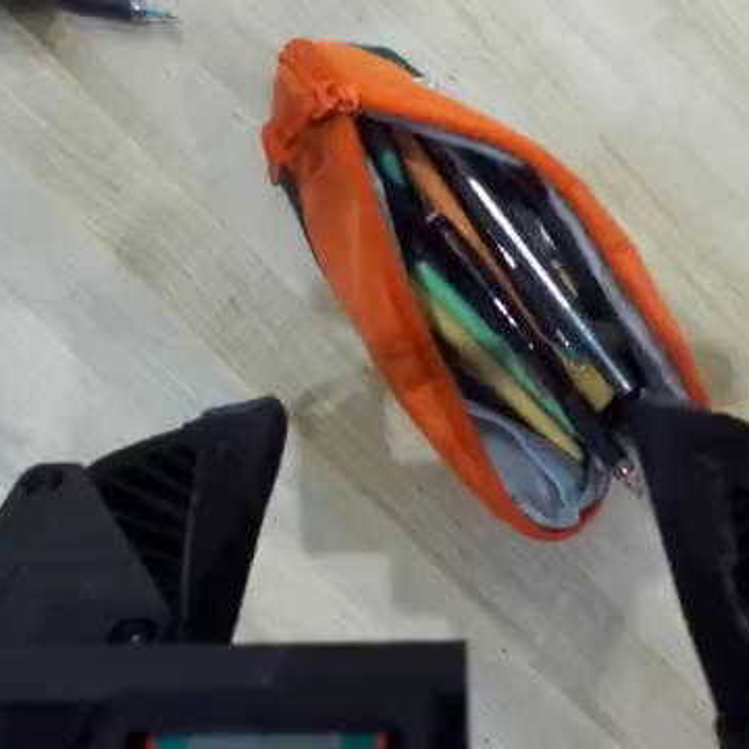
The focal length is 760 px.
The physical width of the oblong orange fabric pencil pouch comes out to 10 centimetres.
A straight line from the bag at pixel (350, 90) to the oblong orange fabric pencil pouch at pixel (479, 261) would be 9 centimetres long.
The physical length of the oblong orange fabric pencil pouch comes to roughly 22 centimetres.
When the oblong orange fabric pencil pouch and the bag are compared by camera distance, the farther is the oblong orange fabric pencil pouch.
